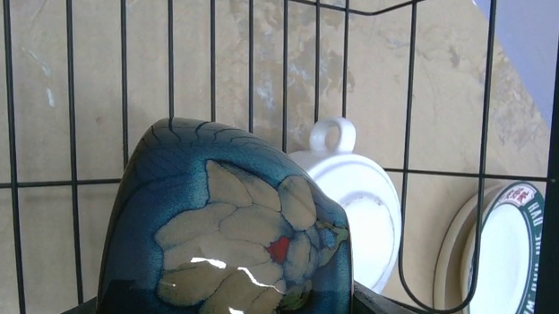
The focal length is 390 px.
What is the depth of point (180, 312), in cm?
9.0
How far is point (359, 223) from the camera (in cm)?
22.9
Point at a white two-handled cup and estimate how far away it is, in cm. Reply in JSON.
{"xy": [348, 175], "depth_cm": 22.8}
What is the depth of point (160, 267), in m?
0.090
